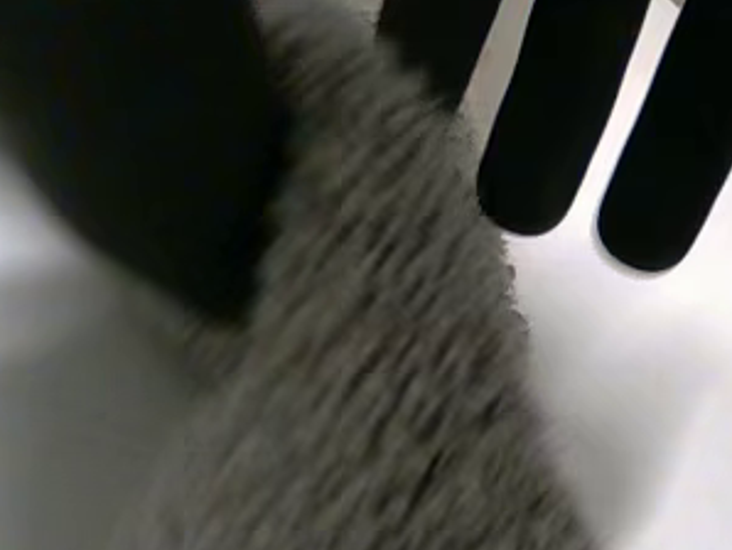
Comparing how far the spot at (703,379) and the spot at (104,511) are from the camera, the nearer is the spot at (104,511).
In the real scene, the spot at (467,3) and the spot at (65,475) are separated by 8.0 centimeters, point to point.
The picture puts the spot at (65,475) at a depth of 12.0 centimeters.
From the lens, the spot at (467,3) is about 13.4 centimeters away.
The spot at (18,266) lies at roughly 13.6 centimeters from the camera.
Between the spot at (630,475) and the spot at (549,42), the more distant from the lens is the spot at (630,475).
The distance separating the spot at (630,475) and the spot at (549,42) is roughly 8.6 centimeters.
